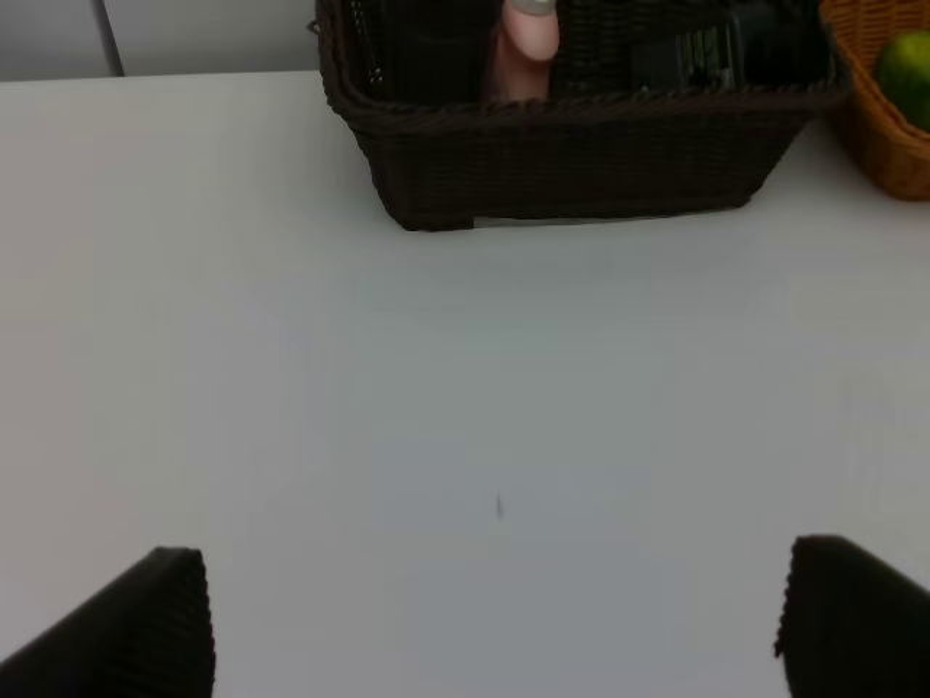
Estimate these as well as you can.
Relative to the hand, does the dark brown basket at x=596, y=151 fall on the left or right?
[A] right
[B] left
A

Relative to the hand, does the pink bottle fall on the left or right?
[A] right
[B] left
A

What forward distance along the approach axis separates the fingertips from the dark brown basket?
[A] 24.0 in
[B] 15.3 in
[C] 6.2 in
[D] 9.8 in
B

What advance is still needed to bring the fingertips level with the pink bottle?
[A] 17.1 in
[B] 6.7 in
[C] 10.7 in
A

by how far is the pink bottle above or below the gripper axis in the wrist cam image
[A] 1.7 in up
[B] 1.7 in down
A

